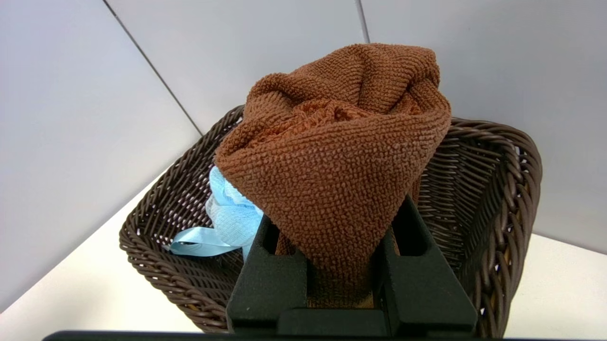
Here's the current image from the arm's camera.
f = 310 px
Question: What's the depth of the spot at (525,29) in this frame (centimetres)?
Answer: 15.7 cm

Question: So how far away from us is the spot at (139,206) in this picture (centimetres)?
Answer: 29.0 cm

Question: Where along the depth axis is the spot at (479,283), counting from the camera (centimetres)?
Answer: 14.5 cm

